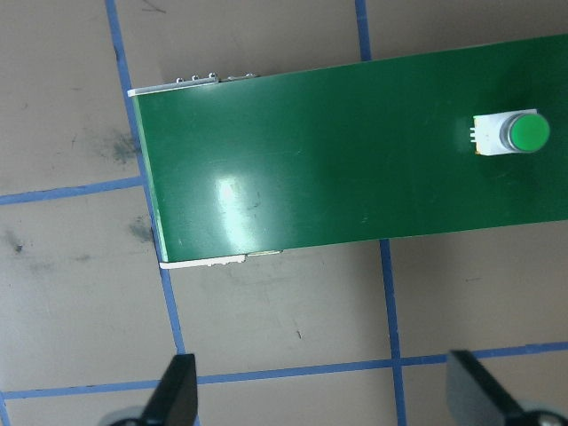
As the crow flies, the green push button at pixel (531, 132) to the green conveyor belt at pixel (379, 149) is 112 mm.
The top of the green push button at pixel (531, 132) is 119 mm above the work surface.
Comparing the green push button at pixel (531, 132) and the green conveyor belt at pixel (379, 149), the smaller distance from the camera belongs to the green push button.
